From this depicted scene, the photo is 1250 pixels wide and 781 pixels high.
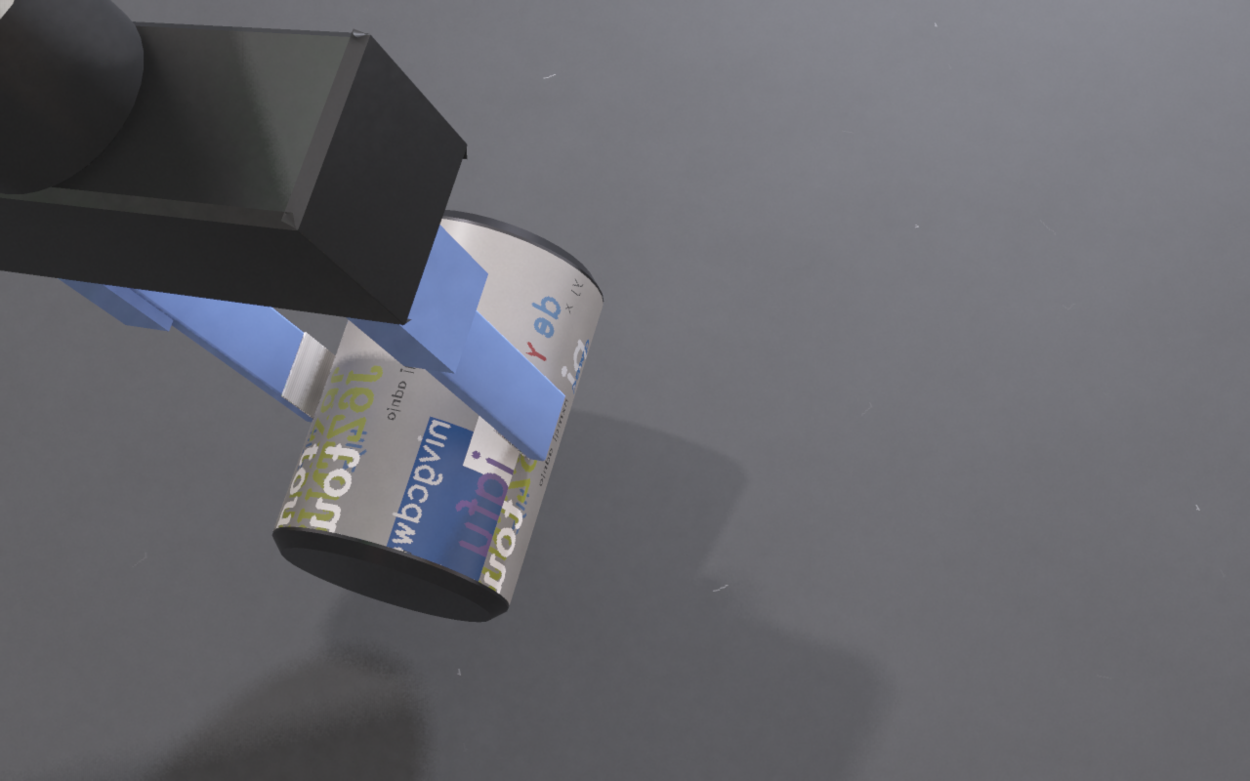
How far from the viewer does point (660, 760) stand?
1.881 ft

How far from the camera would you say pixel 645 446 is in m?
0.649

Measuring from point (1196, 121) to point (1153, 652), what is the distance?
0.262 metres

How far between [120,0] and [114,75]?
458 mm

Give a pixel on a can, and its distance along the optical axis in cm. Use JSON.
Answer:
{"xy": [427, 458], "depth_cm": 51.1}

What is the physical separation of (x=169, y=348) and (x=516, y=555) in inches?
8.44

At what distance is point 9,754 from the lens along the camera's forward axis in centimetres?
57.5

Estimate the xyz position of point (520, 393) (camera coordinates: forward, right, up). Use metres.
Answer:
(0.507, -0.029, -0.001)

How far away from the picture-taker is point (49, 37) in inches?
14.03

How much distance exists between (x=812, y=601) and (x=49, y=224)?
0.304m

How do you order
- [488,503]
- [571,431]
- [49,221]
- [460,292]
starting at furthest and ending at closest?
[571,431]
[488,503]
[460,292]
[49,221]

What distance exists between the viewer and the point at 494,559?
519 mm

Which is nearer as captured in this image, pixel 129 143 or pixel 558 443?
pixel 129 143

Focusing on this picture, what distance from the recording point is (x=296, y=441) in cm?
65.1

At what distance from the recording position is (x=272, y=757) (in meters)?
0.574

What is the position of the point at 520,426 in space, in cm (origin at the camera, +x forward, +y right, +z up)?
(50.9, -3.0, -1.0)

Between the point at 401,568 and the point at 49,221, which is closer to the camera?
the point at 49,221

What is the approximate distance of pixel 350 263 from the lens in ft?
1.228
